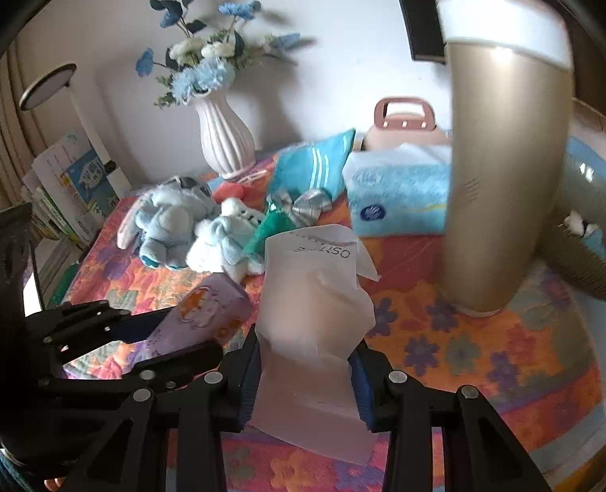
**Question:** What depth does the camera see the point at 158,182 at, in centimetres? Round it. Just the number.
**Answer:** 58

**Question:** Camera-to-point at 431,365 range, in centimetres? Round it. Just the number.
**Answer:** 13

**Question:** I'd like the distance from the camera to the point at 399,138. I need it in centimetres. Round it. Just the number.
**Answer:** 25

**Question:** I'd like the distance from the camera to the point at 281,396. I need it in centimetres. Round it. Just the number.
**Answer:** 9

